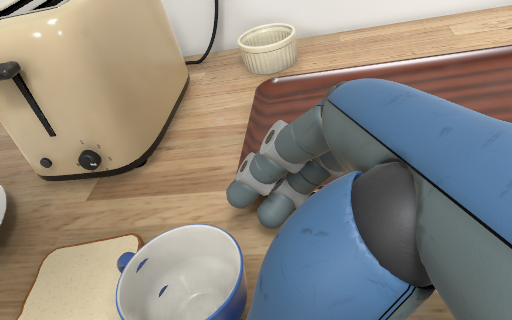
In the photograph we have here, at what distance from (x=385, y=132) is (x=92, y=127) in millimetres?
368

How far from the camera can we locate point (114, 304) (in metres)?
0.315

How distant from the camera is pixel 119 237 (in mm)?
374

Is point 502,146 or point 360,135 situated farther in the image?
point 360,135

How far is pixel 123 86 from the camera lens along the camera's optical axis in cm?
43.5

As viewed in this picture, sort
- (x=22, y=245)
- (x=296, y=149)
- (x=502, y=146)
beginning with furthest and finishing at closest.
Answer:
(x=22, y=245)
(x=296, y=149)
(x=502, y=146)

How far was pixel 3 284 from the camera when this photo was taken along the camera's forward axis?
1.235 feet

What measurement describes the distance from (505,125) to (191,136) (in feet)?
1.431

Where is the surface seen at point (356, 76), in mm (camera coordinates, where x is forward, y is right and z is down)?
(529, 135, -112)

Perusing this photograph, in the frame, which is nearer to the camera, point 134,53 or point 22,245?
point 22,245

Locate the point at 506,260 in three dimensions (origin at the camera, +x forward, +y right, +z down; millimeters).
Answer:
(76, 49, 19)

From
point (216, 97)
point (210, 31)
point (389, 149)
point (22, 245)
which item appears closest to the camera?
point (389, 149)

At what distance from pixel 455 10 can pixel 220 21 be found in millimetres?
384

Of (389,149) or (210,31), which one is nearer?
(389,149)

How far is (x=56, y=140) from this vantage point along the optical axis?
1.442ft

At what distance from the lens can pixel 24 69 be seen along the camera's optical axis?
1.274 ft

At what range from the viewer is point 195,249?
30.8 centimetres

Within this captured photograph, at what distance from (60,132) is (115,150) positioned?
0.060 meters

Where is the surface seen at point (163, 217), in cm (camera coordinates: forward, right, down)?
(40.2, -9.5, 5.9)

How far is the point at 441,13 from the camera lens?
0.632 meters

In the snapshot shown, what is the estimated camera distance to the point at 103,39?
1.335ft

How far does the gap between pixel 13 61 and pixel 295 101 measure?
12.47 inches

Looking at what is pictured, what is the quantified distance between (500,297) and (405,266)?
0.107ft
